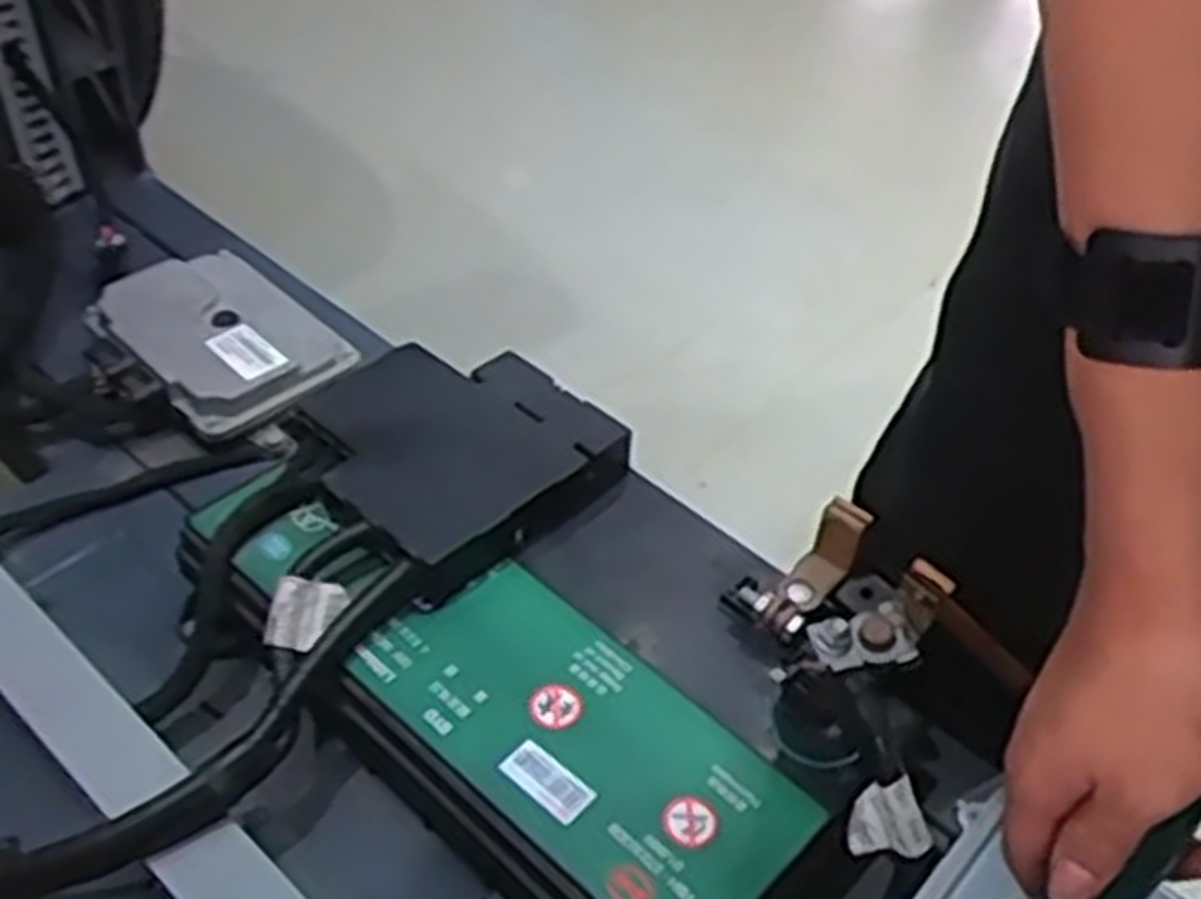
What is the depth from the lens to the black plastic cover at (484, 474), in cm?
68.6
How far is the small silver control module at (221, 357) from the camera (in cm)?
82.1
